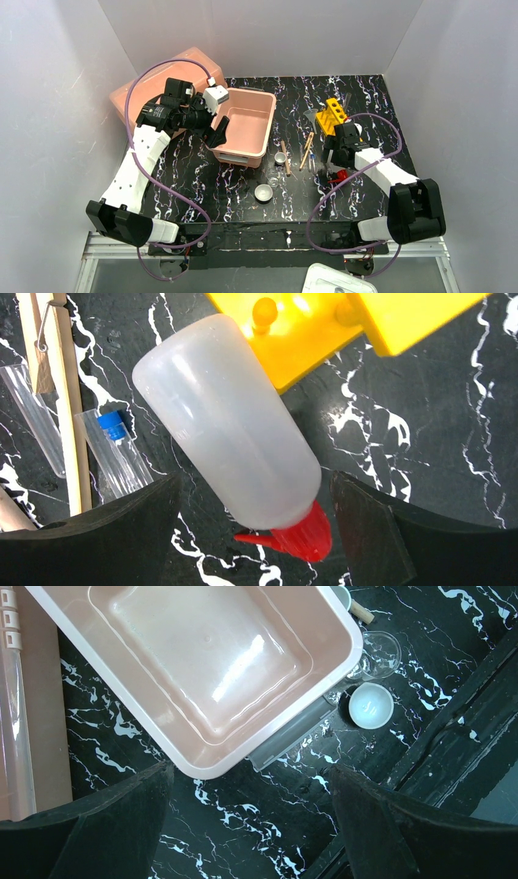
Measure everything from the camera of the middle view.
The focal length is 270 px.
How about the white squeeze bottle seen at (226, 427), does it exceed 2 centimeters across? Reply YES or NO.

YES

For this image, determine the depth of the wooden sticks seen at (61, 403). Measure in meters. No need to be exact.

roughly 0.16 meters

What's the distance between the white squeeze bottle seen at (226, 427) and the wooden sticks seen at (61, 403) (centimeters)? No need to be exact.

roughly 12 centimeters

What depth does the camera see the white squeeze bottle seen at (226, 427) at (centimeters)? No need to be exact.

roughly 11 centimeters

